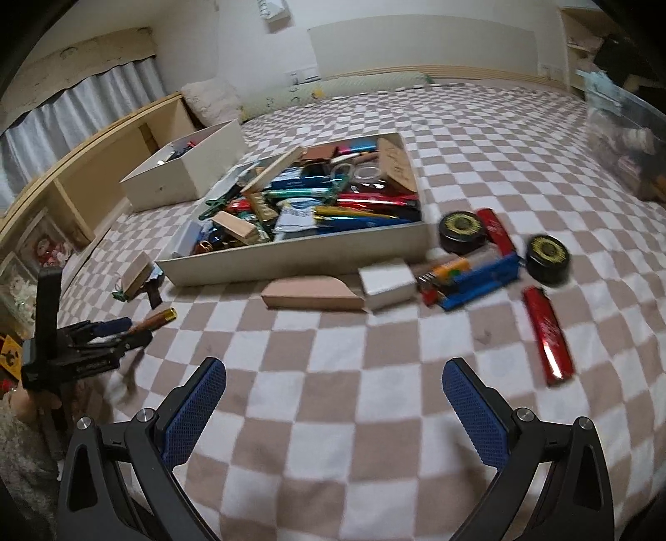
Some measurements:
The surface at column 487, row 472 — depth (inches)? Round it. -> 4in
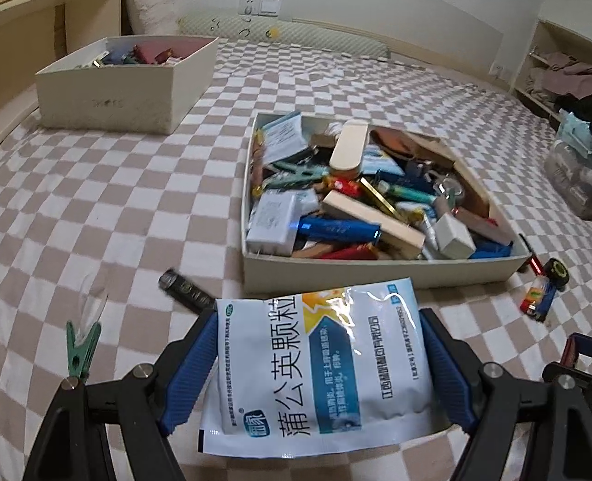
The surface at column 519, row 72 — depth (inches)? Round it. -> 42in
